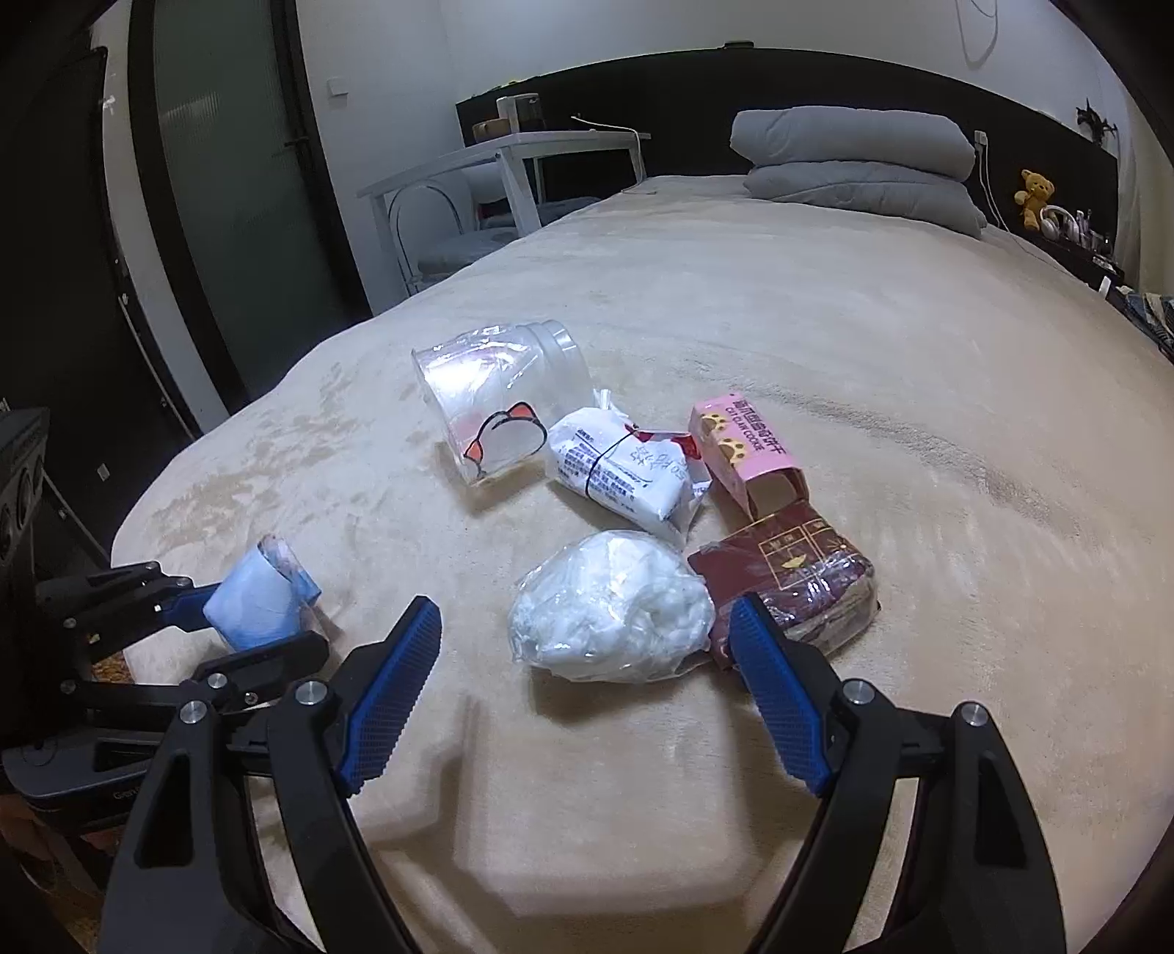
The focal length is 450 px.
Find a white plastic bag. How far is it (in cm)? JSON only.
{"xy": [617, 607], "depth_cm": 11.6}
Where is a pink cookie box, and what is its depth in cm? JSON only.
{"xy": [743, 455], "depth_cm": 15.9}
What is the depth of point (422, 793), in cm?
12.0
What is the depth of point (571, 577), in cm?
12.5
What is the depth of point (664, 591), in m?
0.121
